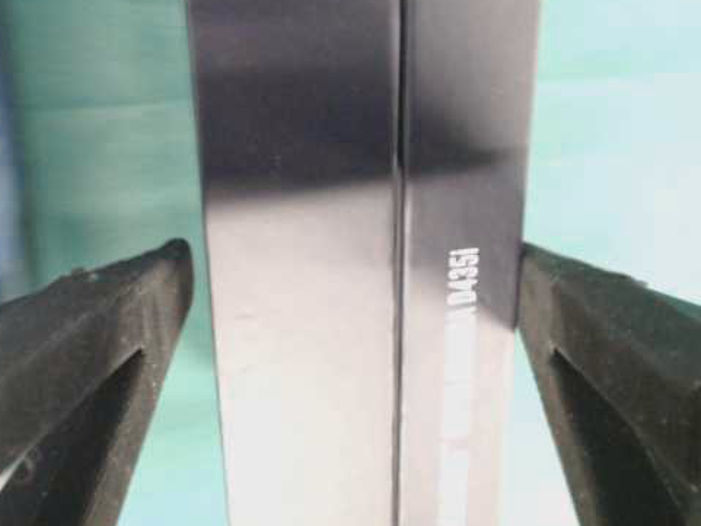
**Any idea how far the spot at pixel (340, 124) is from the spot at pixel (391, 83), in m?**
0.010 m

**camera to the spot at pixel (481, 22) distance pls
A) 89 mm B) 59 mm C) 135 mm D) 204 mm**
C

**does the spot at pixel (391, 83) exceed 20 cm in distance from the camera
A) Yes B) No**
B

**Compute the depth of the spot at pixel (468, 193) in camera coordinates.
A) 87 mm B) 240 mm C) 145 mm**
C

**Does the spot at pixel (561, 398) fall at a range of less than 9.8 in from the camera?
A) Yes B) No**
A

